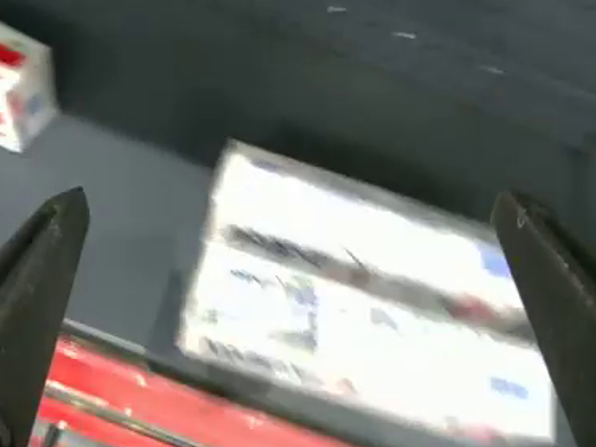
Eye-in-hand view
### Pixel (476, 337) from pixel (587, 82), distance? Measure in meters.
0.265 m.

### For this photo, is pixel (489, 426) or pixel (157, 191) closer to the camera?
Pixel (489, 426).

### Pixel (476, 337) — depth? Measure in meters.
0.285 m.

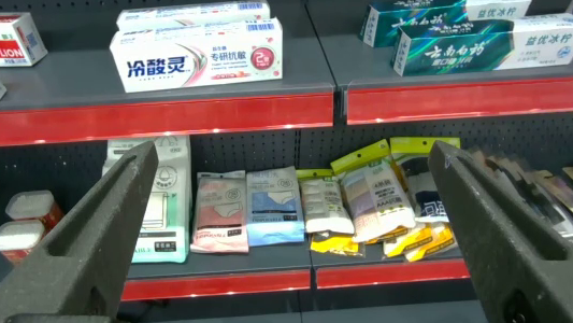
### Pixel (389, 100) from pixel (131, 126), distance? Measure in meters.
0.298 m.

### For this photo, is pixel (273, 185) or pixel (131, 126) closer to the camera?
Pixel (131, 126).

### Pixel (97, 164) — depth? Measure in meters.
0.814 m.

